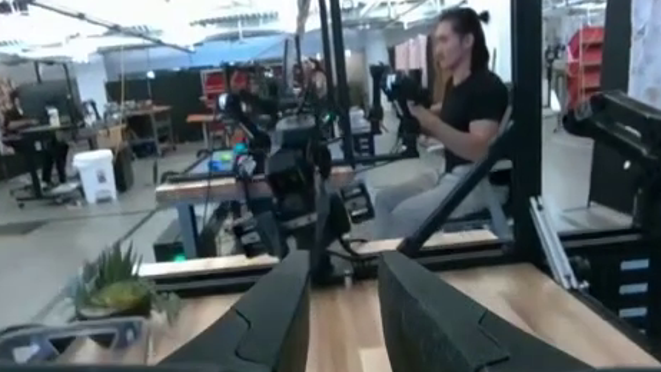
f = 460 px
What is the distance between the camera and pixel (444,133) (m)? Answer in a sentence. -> Pixel (444,133) has a depth from the camera of 1.93m.
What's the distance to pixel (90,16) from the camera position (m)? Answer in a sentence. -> Pixel (90,16) is at a depth of 4.79m.
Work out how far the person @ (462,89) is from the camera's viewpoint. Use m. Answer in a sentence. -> The range from the camera to the person @ (462,89) is 2.14m.
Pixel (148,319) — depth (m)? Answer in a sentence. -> From the look of it, pixel (148,319) is 0.66m from the camera.
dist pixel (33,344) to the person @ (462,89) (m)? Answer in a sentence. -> The distance of pixel (33,344) from the person @ (462,89) is about 1.95m.
